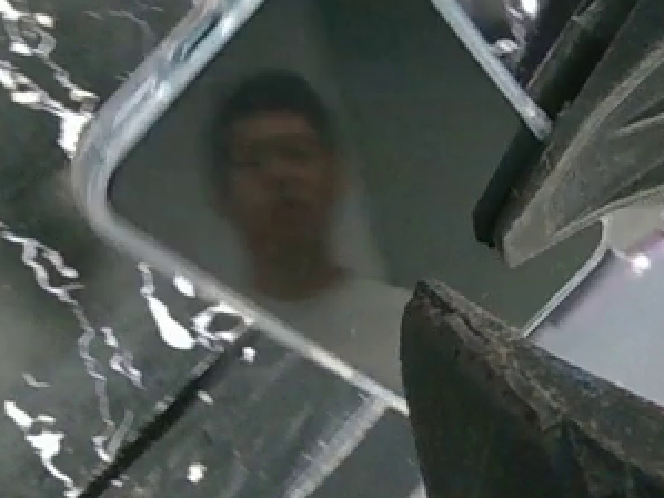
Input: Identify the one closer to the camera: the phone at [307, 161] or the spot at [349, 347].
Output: the phone at [307, 161]
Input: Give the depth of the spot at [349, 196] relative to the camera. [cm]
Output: approximately 20.1 centimeters
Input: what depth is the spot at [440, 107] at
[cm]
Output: approximately 19.8 centimeters
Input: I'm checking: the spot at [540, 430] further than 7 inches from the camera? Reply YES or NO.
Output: NO
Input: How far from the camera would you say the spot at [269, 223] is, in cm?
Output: approximately 19.2 centimeters
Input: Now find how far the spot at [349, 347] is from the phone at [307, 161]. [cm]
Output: approximately 6.1 centimeters
